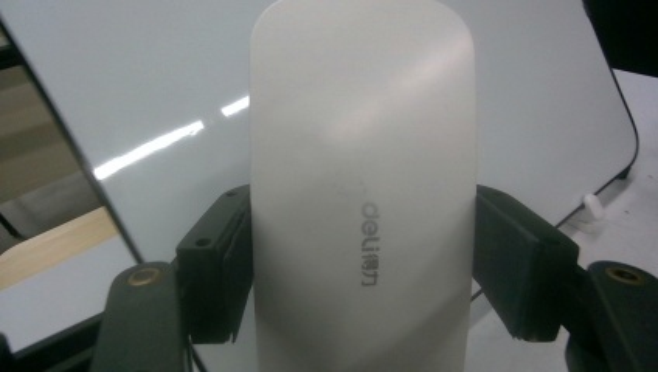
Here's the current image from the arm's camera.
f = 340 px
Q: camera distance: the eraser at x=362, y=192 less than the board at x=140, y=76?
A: Yep
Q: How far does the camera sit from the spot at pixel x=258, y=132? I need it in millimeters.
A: Roughly 87 mm
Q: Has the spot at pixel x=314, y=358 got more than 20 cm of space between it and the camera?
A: Nope
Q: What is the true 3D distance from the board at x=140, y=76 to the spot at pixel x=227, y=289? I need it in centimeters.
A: Roughly 14.4 cm
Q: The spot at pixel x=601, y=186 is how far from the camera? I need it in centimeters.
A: Roughly 28.1 cm
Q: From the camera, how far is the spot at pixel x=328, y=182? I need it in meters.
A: Roughly 0.087 m
